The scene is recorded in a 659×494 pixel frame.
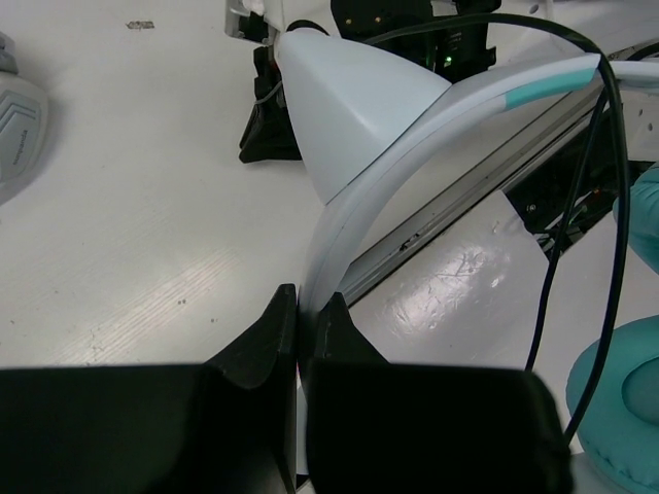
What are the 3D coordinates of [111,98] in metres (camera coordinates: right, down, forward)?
(-0.255, -0.179, 0.469)

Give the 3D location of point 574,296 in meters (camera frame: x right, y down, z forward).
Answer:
(0.340, 0.064, 0.557)

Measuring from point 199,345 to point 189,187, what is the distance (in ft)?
0.603

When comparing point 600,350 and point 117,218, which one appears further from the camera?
point 117,218

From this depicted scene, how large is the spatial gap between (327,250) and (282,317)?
23 millimetres

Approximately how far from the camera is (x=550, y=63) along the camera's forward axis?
3.85 inches

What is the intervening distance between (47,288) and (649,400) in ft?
1.689

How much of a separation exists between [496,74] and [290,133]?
13.22 inches

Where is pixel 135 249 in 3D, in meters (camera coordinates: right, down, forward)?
(-0.221, -0.001, 0.458)

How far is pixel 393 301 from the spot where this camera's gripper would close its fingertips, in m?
0.369

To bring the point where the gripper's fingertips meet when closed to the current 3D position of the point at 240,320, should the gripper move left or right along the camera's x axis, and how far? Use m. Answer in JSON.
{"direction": "left", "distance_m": 0.098}

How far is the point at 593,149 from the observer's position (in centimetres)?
50.3

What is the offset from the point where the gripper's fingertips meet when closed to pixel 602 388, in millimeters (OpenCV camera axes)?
(119, 40, 15)

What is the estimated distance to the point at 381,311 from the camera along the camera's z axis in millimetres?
501

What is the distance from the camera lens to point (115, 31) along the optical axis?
47.8 centimetres

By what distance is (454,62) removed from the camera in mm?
329

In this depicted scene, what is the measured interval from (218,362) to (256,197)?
42.4cm

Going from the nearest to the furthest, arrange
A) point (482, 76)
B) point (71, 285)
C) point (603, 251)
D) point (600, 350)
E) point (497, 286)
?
1. point (482, 76)
2. point (600, 350)
3. point (71, 285)
4. point (497, 286)
5. point (603, 251)

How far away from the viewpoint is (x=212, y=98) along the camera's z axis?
1.615 feet

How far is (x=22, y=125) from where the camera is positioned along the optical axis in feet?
1.298

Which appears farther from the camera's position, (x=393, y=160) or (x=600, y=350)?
(x=600, y=350)

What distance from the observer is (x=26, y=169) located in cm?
43.0

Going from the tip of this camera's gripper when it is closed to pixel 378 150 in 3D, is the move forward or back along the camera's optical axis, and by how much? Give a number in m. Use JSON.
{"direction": "back", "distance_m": 0.044}

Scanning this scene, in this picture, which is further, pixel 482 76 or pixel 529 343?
pixel 529 343

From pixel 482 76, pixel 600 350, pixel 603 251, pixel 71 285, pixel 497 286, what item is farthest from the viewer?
pixel 603 251

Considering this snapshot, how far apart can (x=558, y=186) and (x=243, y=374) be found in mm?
604

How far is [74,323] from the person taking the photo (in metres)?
0.438
